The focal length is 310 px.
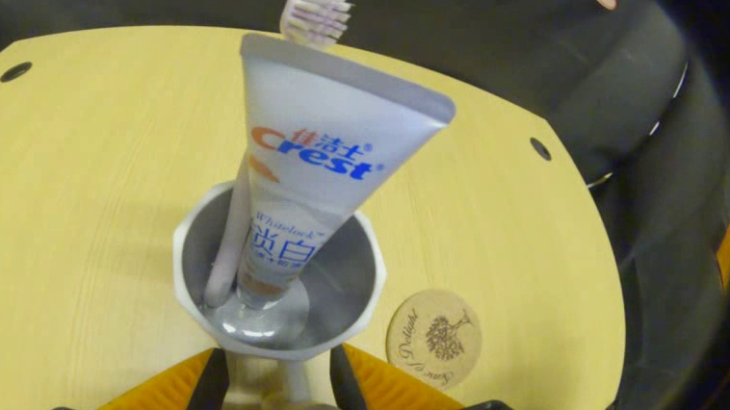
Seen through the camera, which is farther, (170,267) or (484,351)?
(484,351)

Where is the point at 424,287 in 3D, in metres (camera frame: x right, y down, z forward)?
(0.056, 0.082, 0.266)

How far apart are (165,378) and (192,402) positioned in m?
0.02

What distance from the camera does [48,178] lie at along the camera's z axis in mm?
168

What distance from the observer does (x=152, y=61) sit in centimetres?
30.3

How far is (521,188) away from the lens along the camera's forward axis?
42.9cm

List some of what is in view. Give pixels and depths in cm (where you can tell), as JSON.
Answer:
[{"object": "round wooden coaster", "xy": [434, 337], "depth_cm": 24.3}, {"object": "wooden desktop", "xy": [48, 196], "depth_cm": 16.1}, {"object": "toothbrush", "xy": [316, 15]}, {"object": "white cup", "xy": [341, 290]}, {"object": "toothpaste tube", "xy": [319, 149]}]

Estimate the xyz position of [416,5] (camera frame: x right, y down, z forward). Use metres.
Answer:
(0.117, -0.375, 0.415)

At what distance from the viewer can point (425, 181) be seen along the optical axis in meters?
0.34

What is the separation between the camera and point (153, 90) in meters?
0.27

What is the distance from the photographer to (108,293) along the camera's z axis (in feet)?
0.51

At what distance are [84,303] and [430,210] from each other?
328 millimetres

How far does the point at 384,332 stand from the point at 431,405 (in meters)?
0.15

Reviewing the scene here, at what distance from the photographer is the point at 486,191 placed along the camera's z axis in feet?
1.26

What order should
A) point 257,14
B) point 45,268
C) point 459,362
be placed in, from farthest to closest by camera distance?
point 257,14
point 459,362
point 45,268

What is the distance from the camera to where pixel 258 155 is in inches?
3.16

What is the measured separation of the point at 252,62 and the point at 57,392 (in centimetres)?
26.2

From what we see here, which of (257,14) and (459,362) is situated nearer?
(459,362)
